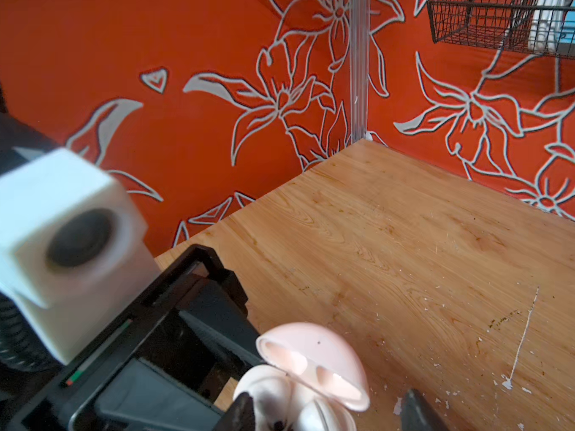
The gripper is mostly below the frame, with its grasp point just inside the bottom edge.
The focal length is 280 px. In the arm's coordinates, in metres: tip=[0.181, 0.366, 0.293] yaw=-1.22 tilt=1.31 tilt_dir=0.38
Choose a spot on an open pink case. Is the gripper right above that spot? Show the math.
Open pink case: at (328, 354)
Going straight down, the gripper lands at: (333, 413)
Gap right in the image: about -0.002 m
Gap up in the image: about 0.016 m
Image right, in the arm's axes = (cos(yaw), sin(yaw)) = (cos(-1.22), sin(-1.22)) = (0.344, -0.939)
Image up, in the arm's axes = (-sin(yaw), cos(yaw)) = (0.939, 0.344)
Move = gap right * image right + gap up * image up = -0.002 * (0.344, -0.939) + 0.016 * (0.939, 0.344) = (0.014, 0.007) m
New position = tip + move = (0.181, 0.366) + (0.014, 0.007) = (0.195, 0.373) m
Length of the move = sqrt(0.014^2 + 0.007^2) = 0.016 m
Lined up (within 0.02 m)? 0.016 < 0.02, so yes
